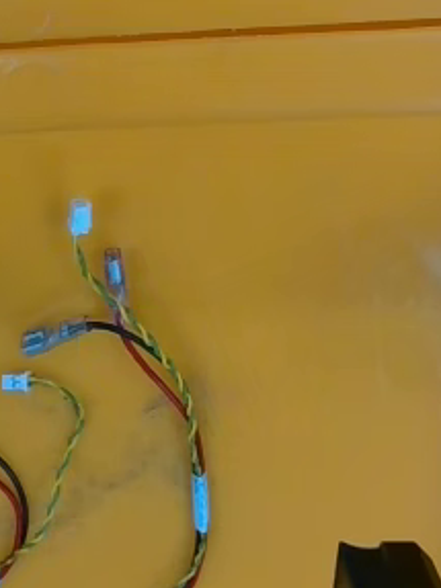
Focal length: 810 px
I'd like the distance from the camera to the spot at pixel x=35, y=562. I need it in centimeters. 28.3
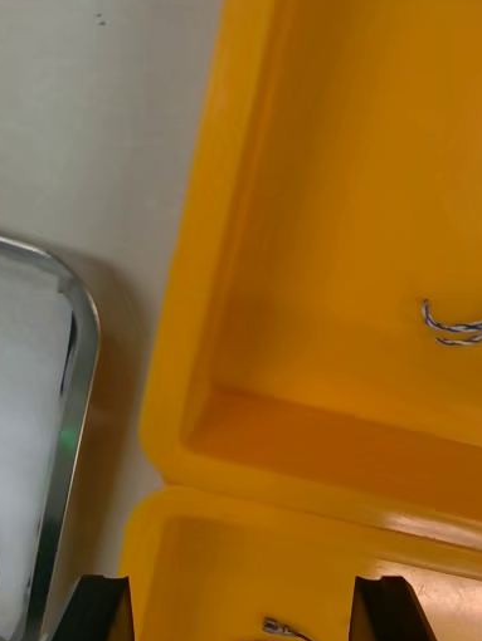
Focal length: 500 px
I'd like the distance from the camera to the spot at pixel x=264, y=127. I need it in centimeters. 23.0
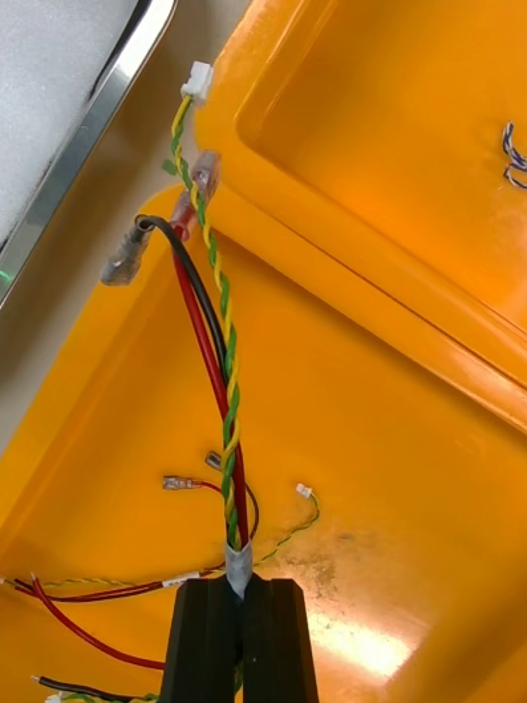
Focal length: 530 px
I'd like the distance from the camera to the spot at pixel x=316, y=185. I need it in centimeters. 25.0
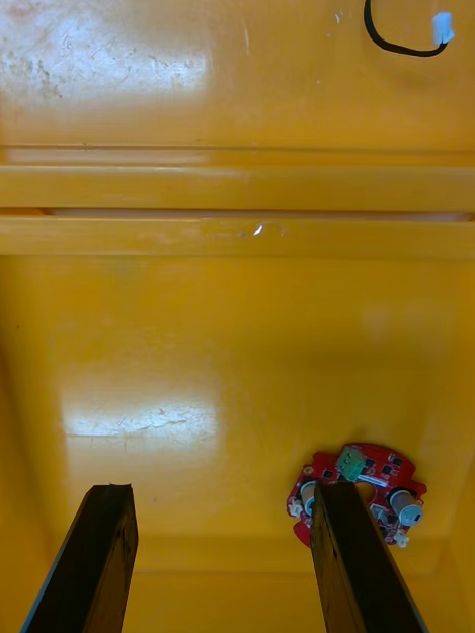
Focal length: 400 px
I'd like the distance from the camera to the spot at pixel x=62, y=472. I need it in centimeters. 27.1
